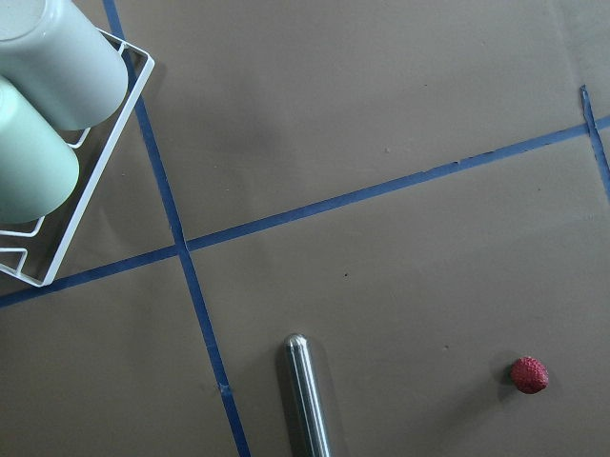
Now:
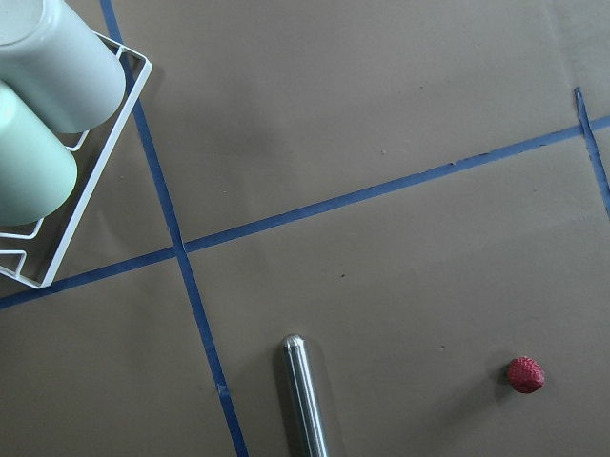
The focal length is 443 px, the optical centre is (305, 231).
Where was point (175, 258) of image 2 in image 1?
[177, 256]
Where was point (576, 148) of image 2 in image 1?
[581, 146]
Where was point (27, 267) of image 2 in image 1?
[28, 265]
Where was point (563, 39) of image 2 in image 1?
[569, 37]
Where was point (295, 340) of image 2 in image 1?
[298, 339]
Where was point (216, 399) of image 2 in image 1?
[218, 398]
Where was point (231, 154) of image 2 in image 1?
[233, 152]
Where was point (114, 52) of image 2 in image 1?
[117, 48]
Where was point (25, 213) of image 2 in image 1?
[25, 211]
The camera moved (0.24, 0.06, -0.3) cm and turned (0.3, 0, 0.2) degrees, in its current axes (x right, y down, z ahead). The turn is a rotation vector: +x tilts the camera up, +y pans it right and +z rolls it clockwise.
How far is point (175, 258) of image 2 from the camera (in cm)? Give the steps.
In image 1: (177, 256)
Lens distortion: small
With the camera's turn undone = (177, 256) rotated by (-0.3, 0, -0.2) degrees = (177, 259)
Parallax in x = 177 - 175 = 2 px, too small to triangulate
Estimated depth: about 40.5 cm
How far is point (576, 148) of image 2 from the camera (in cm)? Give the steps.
In image 1: (581, 146)
Lens distortion: small
With the camera's turn undone = (581, 146) rotated by (-0.3, 0, -0.2) degrees = (580, 147)
Parallax in x = 580 - 576 = 4 px, too small to triangulate
Estimated depth: about 42.0 cm
